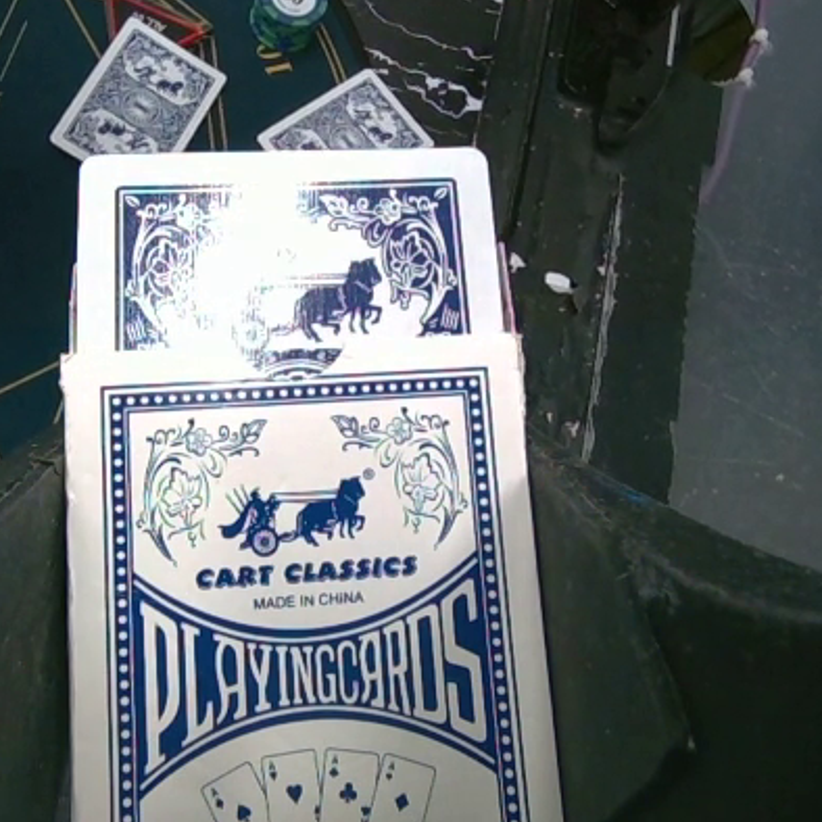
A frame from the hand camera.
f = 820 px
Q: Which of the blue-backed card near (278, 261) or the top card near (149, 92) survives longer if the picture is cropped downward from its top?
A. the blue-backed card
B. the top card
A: A. the blue-backed card
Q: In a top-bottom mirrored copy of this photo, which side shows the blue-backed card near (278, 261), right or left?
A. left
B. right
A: A. left
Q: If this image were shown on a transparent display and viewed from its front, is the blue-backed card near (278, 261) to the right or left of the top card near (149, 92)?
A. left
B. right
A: B. right
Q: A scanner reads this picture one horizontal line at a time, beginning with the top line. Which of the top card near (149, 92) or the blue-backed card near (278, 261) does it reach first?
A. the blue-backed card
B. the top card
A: B. the top card
